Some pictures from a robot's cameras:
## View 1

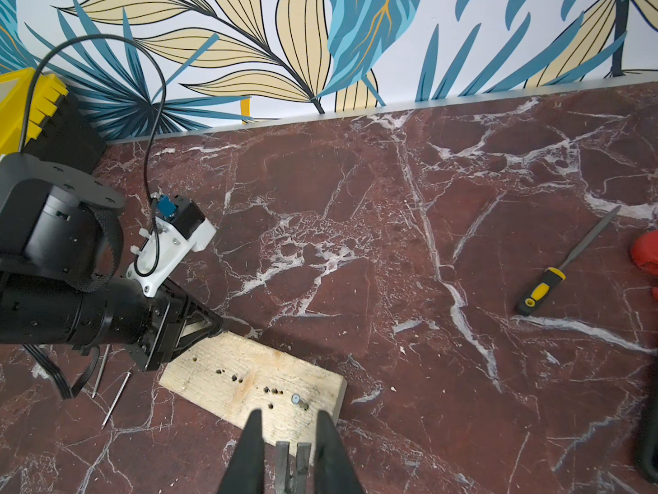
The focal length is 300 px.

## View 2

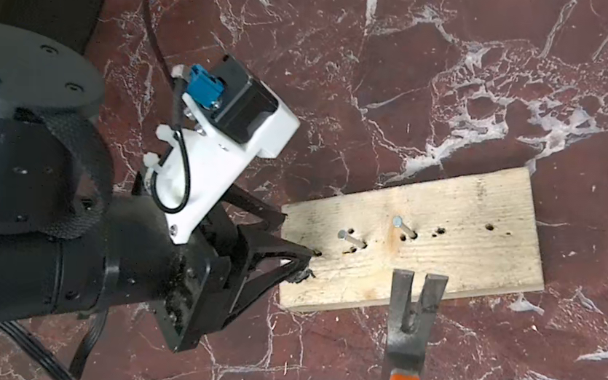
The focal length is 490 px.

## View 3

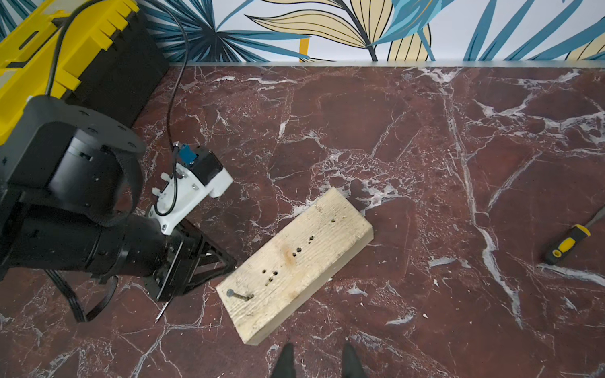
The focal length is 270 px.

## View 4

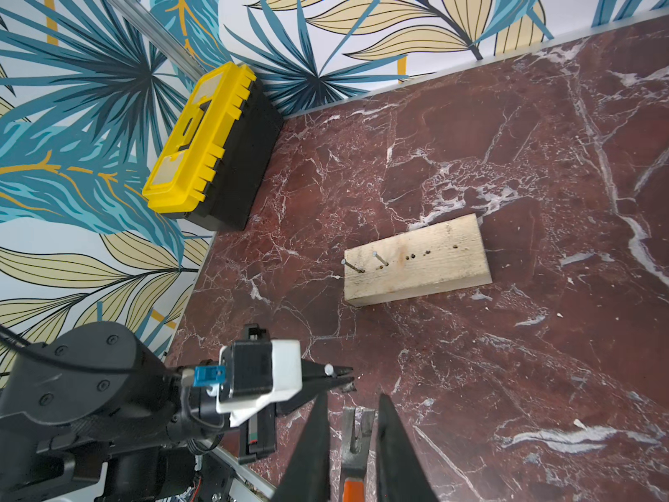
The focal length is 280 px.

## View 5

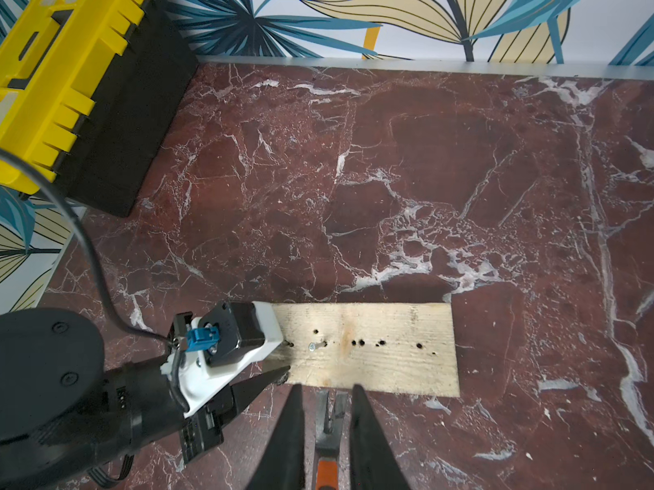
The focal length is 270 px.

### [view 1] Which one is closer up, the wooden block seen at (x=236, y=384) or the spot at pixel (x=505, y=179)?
the wooden block seen at (x=236, y=384)

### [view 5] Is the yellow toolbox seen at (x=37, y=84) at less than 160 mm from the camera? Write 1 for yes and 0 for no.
0

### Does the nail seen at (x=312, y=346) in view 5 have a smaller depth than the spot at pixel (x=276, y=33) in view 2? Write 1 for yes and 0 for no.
1

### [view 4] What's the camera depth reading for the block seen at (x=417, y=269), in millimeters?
about 379 mm

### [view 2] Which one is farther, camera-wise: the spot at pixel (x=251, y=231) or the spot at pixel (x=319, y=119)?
the spot at pixel (x=319, y=119)

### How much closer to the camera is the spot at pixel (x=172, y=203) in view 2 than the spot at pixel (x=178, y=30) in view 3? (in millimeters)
361 mm

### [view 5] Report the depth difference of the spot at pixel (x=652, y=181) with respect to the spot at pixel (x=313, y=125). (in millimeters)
about -139 mm

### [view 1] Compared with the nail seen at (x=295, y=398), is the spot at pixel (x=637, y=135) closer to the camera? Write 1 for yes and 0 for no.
0

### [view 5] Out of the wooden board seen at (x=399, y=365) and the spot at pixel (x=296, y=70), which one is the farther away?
the spot at pixel (x=296, y=70)

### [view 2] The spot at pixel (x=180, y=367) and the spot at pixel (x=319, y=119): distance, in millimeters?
about 245 mm

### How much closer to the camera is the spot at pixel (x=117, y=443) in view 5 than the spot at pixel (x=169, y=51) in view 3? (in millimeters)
529 mm

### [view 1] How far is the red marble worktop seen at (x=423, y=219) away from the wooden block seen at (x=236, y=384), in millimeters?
about 304 mm

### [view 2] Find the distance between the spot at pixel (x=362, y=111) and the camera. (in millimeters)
about 455 mm

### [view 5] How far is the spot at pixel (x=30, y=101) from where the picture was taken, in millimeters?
about 338 mm

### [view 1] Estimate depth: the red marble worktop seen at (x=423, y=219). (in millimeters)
about 429 mm

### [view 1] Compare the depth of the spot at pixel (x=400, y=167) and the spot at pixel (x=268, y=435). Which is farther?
the spot at pixel (x=400, y=167)

